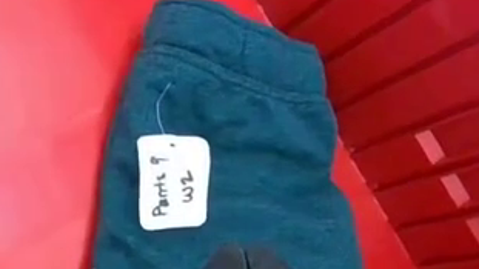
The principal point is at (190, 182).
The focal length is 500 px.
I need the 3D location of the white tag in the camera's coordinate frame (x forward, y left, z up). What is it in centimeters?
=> 25.4, 0.9, 1.3
